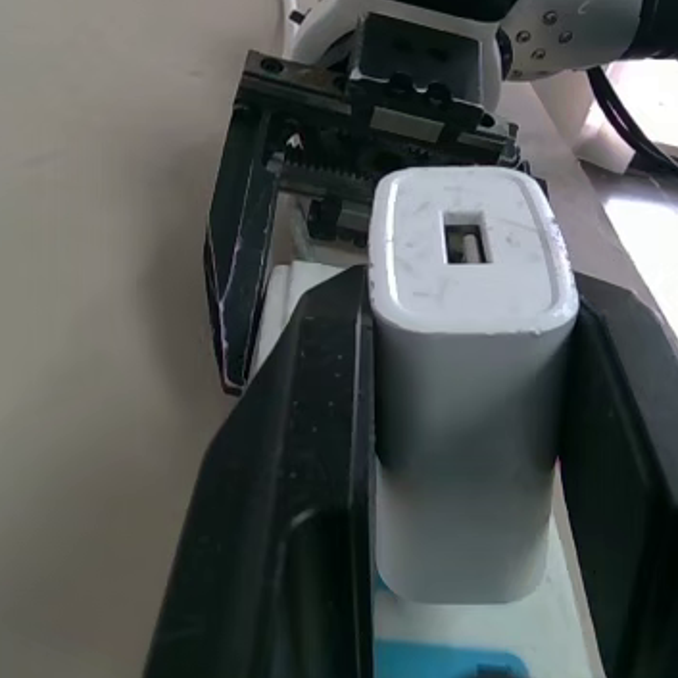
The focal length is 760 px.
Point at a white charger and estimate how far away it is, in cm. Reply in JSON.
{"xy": [467, 350], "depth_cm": 7.8}
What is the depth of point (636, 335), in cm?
7.8
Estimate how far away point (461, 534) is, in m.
0.09
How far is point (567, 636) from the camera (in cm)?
10.5
